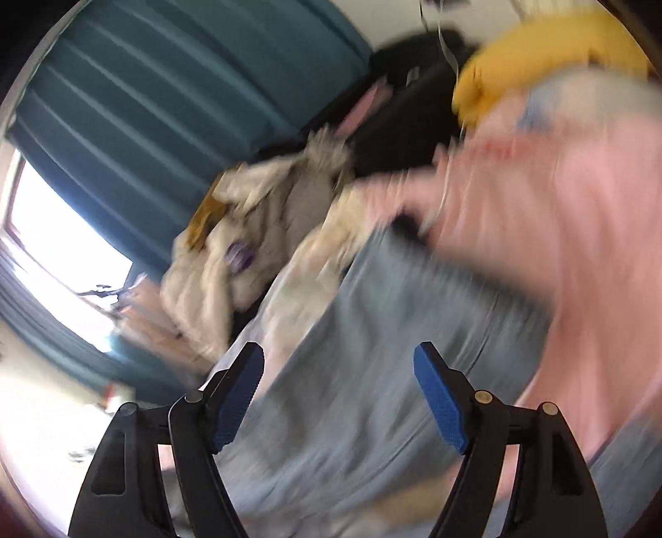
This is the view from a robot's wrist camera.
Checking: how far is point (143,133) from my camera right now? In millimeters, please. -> about 787 millimeters
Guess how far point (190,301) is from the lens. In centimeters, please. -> about 87.1 centimeters
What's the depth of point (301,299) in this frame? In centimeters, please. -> about 37.5 centimeters
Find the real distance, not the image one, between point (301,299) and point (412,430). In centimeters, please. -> about 25.3 centimeters
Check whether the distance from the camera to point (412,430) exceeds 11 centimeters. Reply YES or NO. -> YES
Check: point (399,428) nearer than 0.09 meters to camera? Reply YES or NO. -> NO
